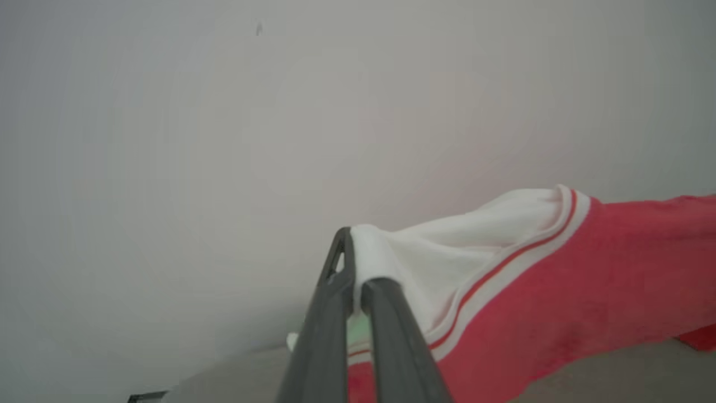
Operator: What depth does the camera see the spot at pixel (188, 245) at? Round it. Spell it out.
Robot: Thirty-seven centimetres.
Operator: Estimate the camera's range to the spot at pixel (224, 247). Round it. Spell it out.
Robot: Thirty-eight centimetres.
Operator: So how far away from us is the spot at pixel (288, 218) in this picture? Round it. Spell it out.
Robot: Thirty-seven centimetres.
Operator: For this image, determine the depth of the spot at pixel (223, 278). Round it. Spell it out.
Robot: Forty centimetres.
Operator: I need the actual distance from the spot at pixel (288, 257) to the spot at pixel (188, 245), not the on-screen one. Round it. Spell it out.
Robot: Fourteen centimetres.
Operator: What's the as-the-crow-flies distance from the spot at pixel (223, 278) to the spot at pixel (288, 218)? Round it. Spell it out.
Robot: Fourteen centimetres.
